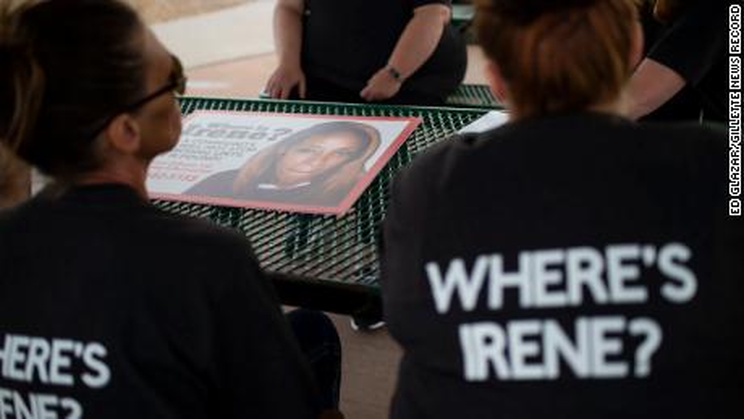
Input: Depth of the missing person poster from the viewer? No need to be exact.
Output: 2.4 m
